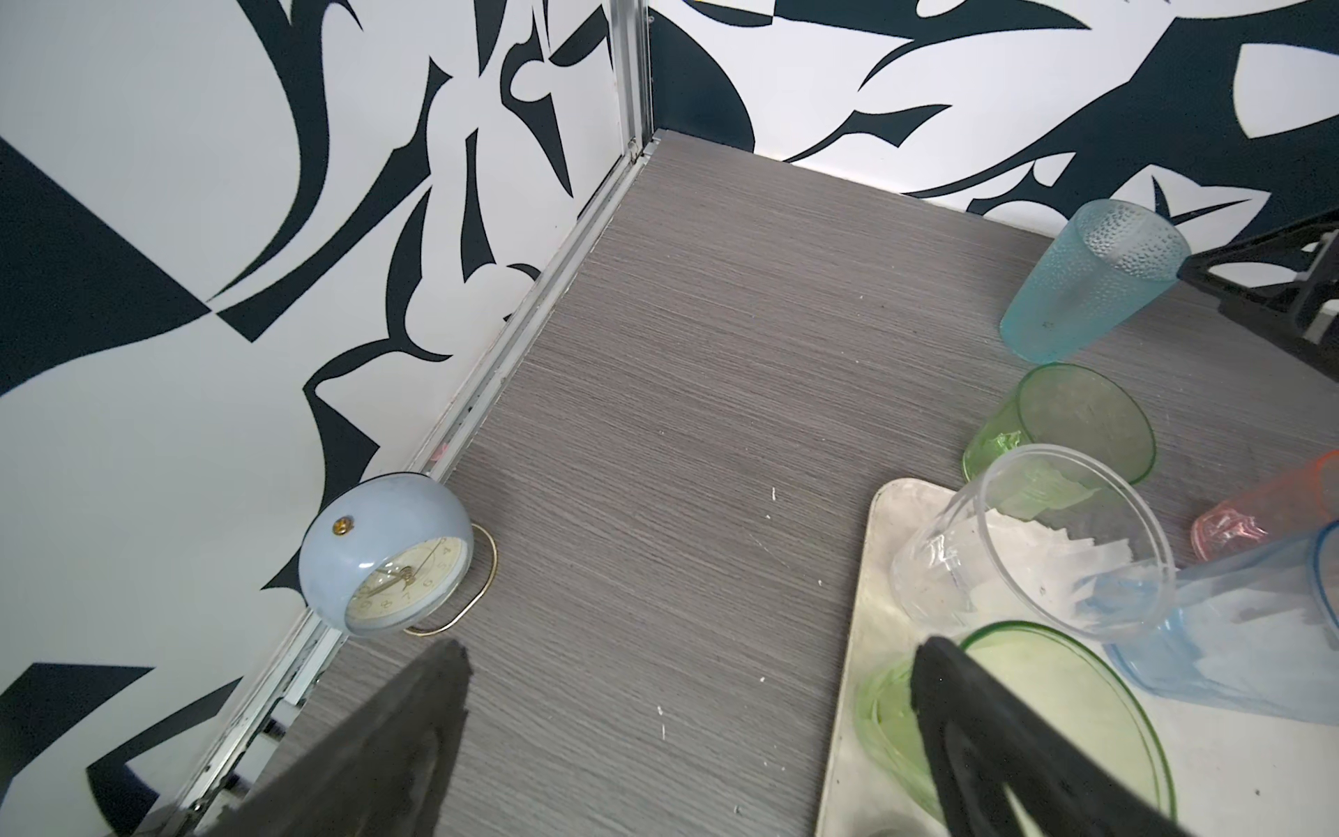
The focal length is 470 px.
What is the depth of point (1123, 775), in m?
0.178
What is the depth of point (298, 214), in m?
0.273
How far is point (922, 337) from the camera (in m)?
0.435
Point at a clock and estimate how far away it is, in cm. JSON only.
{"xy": [388, 545], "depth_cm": 25.4}
